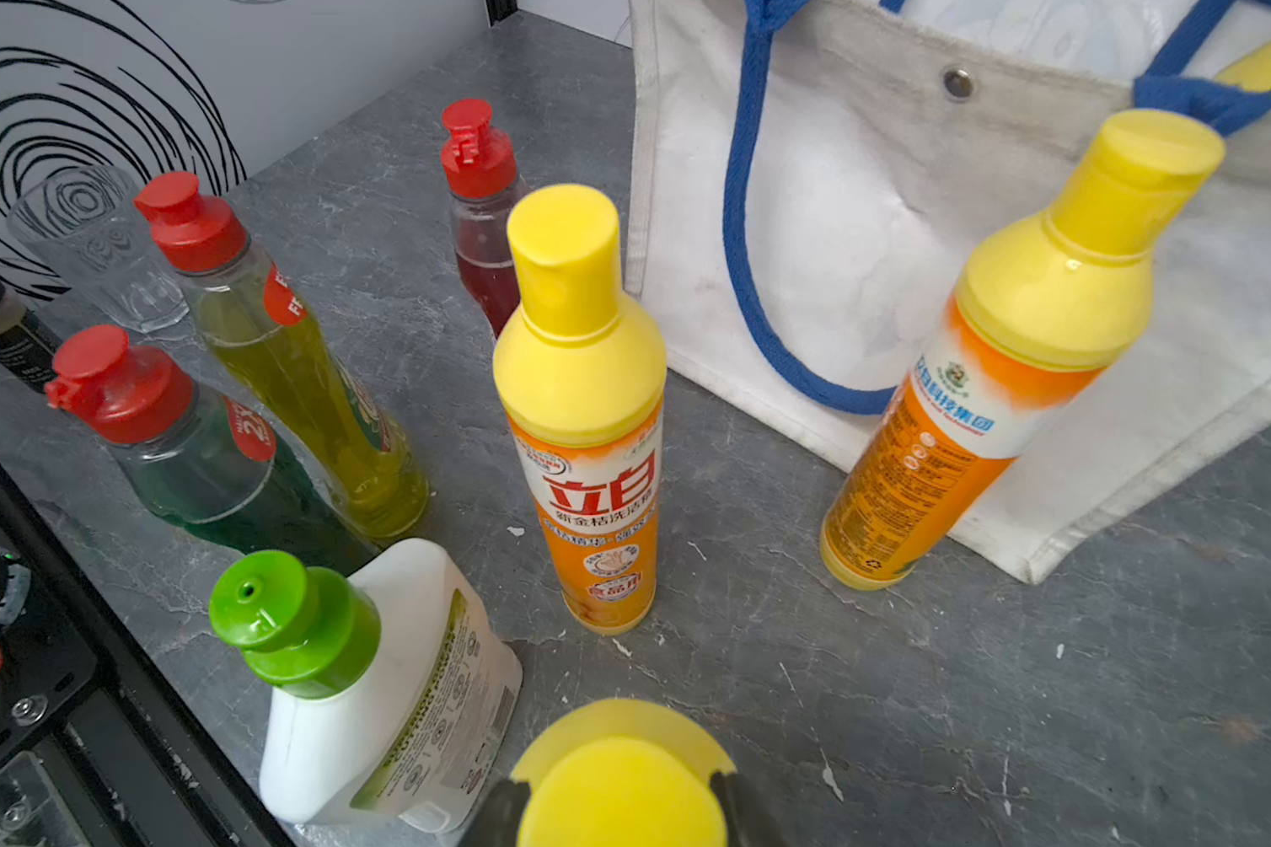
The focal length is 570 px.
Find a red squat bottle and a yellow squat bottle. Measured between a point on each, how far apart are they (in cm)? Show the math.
Red squat bottle: pixel (479, 162), depth ≈ 22.9 cm
Yellow squat bottle: pixel (1048, 309), depth ≈ 16.7 cm
Difference across the image ≈ 19.8 cm
Depth difference = 22.9 − 16.7 = 6.2 cm
Total distance = √(difference across the image² + depth difference²) = √(19.8² + 6.2²) = 20.7 cm
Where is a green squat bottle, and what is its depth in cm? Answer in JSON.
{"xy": [255, 320], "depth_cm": 24.0}
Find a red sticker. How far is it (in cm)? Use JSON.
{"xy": [249, 429], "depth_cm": 21.2}
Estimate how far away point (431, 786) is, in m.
0.225
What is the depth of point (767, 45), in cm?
22.9
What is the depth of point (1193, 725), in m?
0.295
